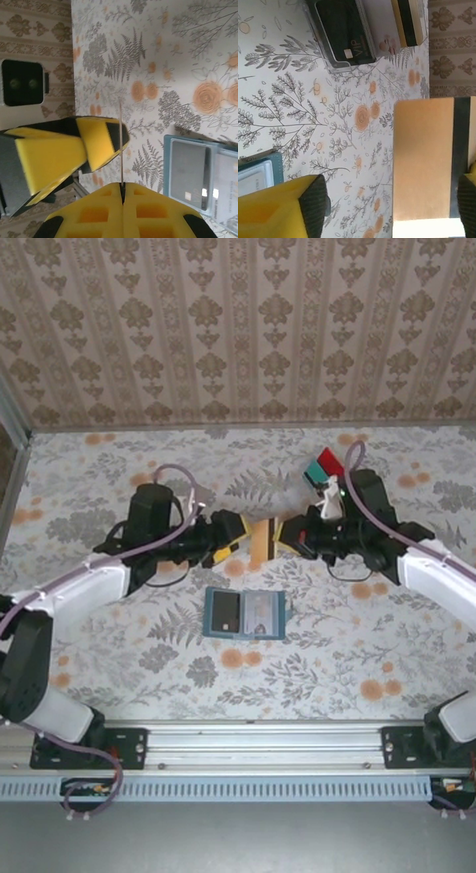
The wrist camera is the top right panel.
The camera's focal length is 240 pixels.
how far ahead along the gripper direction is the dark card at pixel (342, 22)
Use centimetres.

Roughly 20.4 centimetres ahead of the tips.

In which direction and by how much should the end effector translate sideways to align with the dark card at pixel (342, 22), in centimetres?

5.2 centimetres left, roughly.

